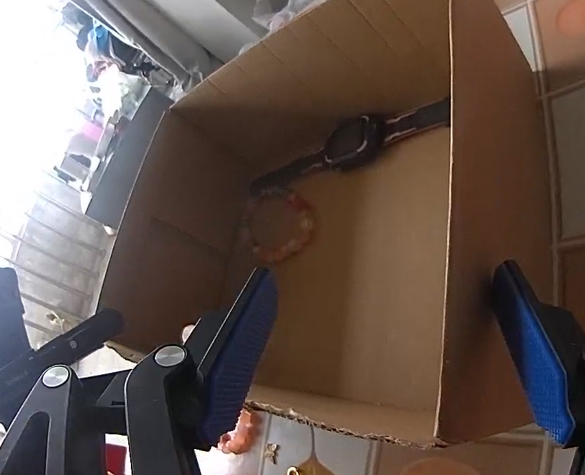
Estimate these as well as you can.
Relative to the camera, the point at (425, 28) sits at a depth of 22.1 cm.
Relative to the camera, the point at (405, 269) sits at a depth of 24.6 cm.
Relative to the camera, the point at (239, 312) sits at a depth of 10.1 cm.
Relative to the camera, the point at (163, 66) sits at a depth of 173.3 cm.
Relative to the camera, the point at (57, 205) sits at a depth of 236.5 cm.
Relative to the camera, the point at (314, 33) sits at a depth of 25.4 cm.
